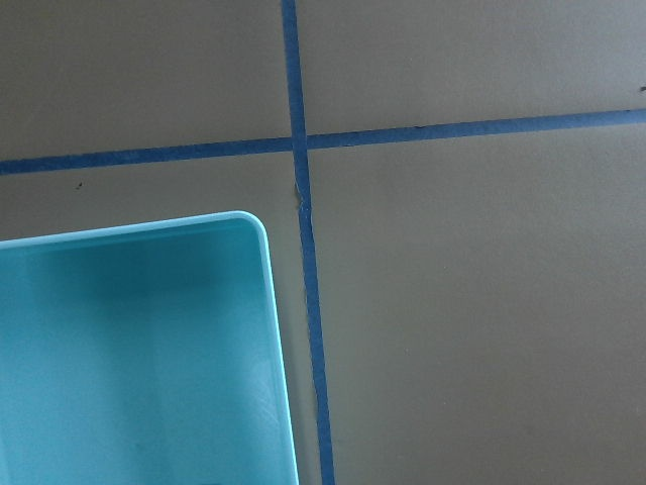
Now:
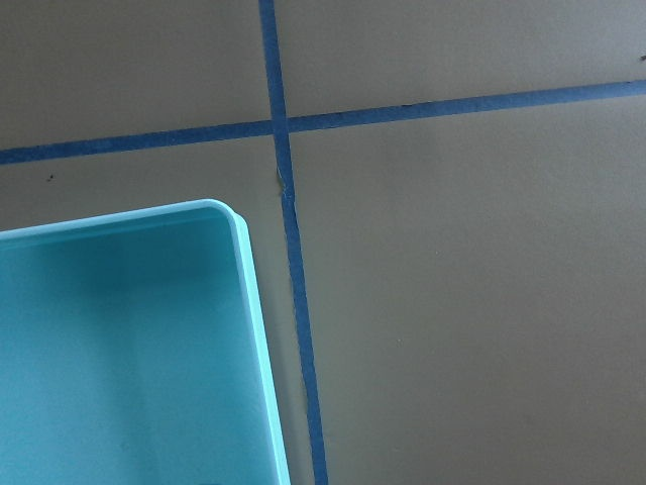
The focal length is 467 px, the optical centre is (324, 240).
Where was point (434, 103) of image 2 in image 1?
[445, 125]
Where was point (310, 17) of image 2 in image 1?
[331, 42]
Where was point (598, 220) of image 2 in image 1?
[598, 240]
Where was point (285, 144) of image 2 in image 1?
[303, 160]
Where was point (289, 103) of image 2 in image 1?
[308, 122]
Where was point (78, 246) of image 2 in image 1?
[103, 251]
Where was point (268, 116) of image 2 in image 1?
[289, 133]
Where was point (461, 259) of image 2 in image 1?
[468, 273]
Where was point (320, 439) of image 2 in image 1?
[329, 444]
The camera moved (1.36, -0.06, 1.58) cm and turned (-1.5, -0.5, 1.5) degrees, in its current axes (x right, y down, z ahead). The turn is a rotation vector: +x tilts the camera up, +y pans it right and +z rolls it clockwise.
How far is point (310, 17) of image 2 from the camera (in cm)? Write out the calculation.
Same point in image 1: (331, 42)
Lens distortion: small
Without the rotation = (331, 42) rotated by (1.5, 0.5, -1.5) degrees = (330, 27)
Disparity in x = 330 - 310 = 20 px
Pixels from centre = 330 - 324 = 6 px
Depth = (focal length * move right - pixels from centre * move ahead) / disparity = (467 * 1.36 - 6 * 1.58) / 20 = (635.12 - 9.48) / 20 = 625.64 / 20 = 31.3 cm
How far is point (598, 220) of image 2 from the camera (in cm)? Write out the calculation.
Same point in image 1: (598, 240)
Lens distortion: small
Without the rotation = (598, 240) rotated by (1.5, 0.5, -1.5) degrees = (603, 220)
Disparity in x = 603 - 598 = 5 px, too small to triangulate
Estimated depth ~ 34.3 cm
